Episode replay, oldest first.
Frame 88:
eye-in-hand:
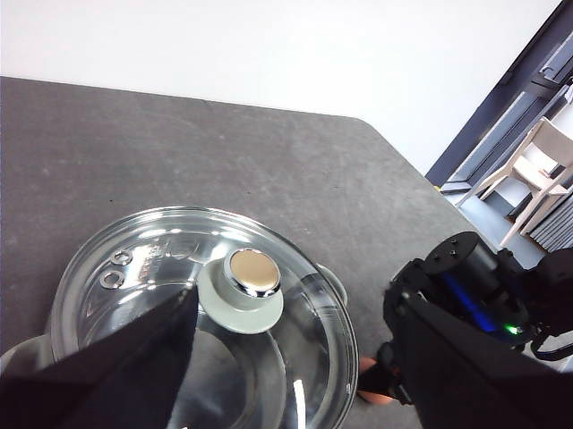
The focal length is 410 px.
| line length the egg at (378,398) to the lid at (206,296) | 29 cm |
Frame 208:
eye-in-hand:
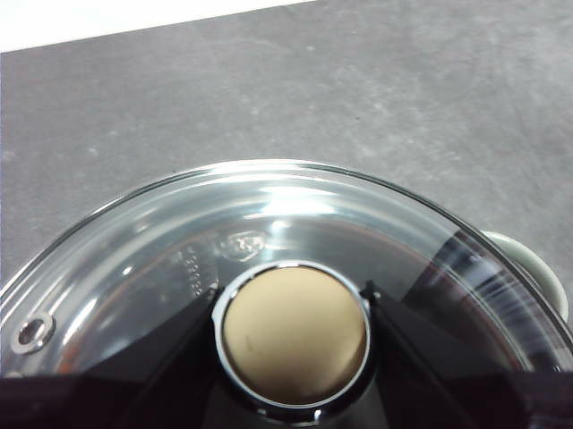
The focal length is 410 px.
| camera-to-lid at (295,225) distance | 20 cm |
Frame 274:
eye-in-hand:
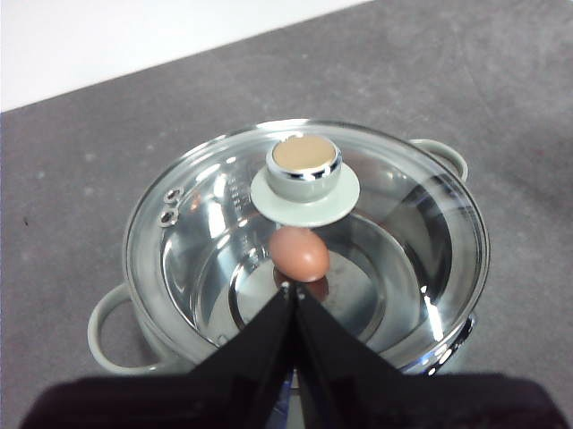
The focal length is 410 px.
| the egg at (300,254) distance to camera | 28 cm |
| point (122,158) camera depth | 57 cm |
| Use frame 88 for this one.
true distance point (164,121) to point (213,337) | 42 cm |
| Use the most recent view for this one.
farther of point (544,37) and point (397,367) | point (544,37) |
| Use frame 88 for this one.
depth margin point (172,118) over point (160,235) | 36 cm |
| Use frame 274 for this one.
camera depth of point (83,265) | 45 cm |
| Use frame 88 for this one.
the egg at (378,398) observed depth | 48 cm |
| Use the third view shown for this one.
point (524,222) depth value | 44 cm |
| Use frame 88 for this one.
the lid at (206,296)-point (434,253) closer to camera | the lid at (206,296) |
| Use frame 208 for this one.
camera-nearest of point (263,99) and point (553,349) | point (553,349) |
